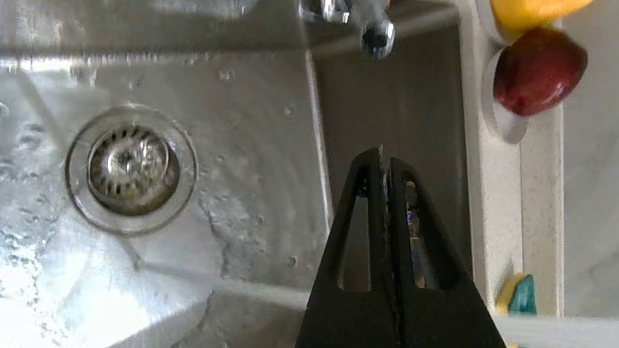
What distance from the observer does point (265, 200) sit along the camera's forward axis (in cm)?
53.6

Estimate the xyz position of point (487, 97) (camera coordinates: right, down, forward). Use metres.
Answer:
(0.194, -0.083, 0.448)

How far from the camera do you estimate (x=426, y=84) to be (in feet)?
1.582

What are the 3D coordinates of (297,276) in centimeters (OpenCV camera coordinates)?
(-1.4, 13.9, 57.2)

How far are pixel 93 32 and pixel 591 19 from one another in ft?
1.618

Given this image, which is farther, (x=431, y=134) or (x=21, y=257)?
(x=431, y=134)

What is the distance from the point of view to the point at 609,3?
0.436m

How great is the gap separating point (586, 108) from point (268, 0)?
389 mm

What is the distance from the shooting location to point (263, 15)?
1.124 feet

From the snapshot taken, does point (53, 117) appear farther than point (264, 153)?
No

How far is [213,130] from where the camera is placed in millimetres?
484

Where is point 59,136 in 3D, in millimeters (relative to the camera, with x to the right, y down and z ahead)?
(-215, -32, 380)

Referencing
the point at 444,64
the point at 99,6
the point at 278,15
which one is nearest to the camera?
the point at 99,6

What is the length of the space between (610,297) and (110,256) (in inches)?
22.19

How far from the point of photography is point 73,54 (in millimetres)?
372

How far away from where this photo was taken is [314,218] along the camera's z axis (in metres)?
0.592

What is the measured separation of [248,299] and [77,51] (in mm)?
323

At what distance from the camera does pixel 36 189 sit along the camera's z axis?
0.372 metres

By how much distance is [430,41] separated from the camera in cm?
46.7

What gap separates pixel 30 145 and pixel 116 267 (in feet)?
0.439

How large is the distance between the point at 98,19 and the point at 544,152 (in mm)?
480

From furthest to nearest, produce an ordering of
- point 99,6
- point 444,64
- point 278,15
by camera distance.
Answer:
point 444,64 → point 278,15 → point 99,6

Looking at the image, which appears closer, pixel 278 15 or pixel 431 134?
pixel 278 15
